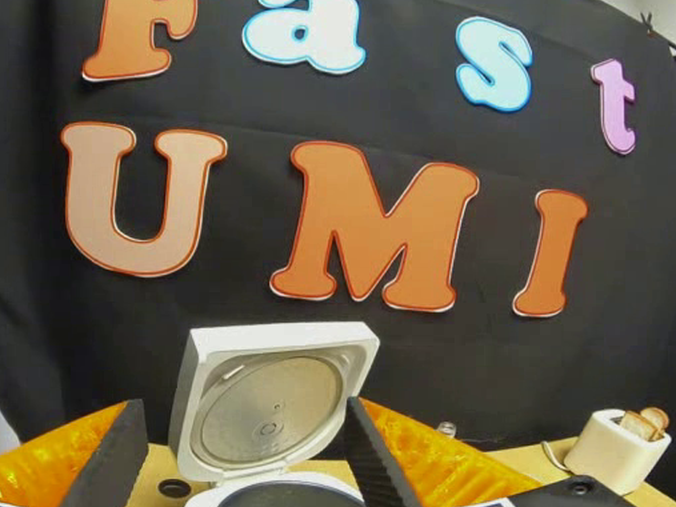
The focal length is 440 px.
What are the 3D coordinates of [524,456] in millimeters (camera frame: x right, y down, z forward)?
(488, 554, 868)

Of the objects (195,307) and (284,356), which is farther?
(195,307)

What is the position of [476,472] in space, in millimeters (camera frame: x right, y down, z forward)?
(42, 67, 99)

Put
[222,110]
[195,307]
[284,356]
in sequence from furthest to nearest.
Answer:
1. [195,307]
2. [222,110]
3. [284,356]

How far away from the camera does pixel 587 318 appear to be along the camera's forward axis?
0.87 metres

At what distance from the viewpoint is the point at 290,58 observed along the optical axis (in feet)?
2.29

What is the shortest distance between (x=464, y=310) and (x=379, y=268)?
0.690 ft

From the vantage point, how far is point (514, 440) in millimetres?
919

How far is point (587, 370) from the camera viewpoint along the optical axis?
90.2 cm

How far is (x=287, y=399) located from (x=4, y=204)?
28.18 inches

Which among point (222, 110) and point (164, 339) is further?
point (164, 339)

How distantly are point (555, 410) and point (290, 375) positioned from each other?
2.710 ft

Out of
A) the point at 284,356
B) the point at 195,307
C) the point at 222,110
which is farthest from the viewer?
the point at 195,307

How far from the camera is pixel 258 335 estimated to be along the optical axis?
42.1cm

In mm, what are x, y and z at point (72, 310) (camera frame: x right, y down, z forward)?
(-538, 142, 748)

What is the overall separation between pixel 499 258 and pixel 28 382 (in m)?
1.08

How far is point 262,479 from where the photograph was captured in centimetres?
47.9

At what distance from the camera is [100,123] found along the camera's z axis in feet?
2.18

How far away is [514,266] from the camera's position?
2.721 ft

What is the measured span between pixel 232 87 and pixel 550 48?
0.70 m

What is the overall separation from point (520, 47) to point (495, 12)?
101mm

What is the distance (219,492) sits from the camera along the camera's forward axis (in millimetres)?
433

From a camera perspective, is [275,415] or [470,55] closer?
[275,415]
